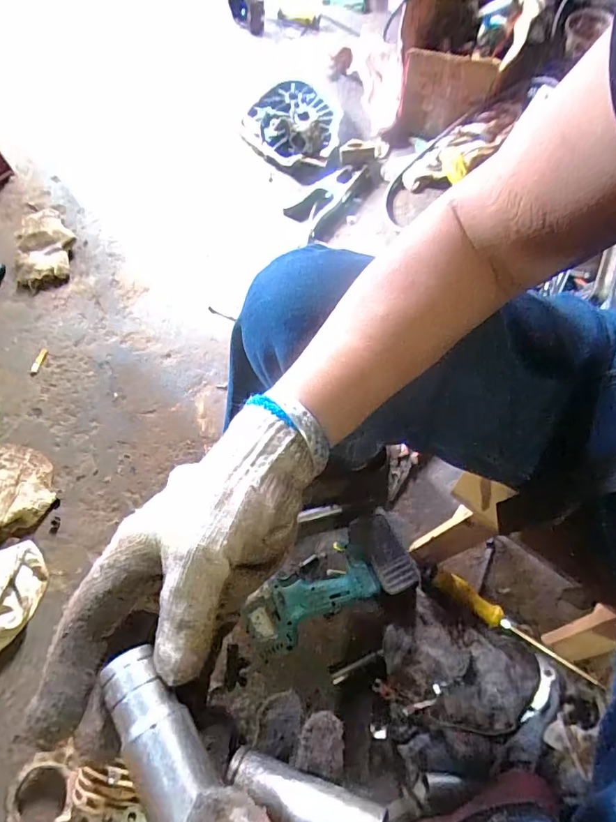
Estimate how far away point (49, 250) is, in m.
0.871
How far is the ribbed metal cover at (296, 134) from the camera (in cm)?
94.4
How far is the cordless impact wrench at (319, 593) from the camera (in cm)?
65.8
